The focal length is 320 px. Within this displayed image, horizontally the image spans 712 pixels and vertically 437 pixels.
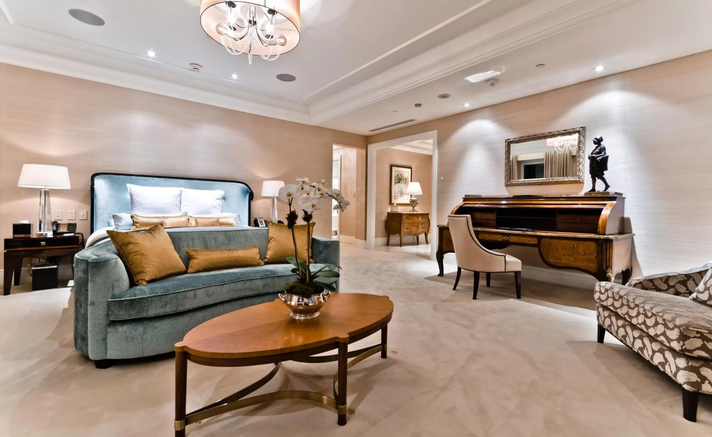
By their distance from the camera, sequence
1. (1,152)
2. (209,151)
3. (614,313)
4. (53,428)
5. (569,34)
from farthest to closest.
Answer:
(209,151)
(1,152)
(569,34)
(614,313)
(53,428)

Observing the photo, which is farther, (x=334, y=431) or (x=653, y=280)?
(x=653, y=280)

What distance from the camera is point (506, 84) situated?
12.7ft

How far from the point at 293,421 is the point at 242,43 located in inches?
117

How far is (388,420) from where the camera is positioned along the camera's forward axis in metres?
1.38

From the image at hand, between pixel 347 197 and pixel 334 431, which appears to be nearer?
pixel 334 431

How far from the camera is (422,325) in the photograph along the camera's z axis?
2.52 metres

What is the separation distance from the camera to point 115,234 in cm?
208

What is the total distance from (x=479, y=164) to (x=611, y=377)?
3512mm

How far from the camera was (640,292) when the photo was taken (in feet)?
6.44

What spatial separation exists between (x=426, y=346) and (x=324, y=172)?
4.54 metres

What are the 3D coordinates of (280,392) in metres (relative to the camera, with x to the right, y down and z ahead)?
(-0.34, 0.80, 1.46)

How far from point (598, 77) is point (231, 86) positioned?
477 centimetres

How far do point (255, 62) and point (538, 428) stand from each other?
432cm

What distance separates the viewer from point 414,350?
206 centimetres

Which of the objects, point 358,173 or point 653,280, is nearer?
point 653,280

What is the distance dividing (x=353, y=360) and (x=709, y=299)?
207cm

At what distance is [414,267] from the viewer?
4.97 meters

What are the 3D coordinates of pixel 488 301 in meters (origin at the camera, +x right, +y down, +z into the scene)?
(1.33, 0.84, 3.21)

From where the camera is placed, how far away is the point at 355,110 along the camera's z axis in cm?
499

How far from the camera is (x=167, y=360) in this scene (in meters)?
1.92

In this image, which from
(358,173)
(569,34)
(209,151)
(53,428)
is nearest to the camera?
(53,428)

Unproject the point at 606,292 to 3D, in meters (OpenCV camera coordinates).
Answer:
(1.66, 0.49, 2.11)
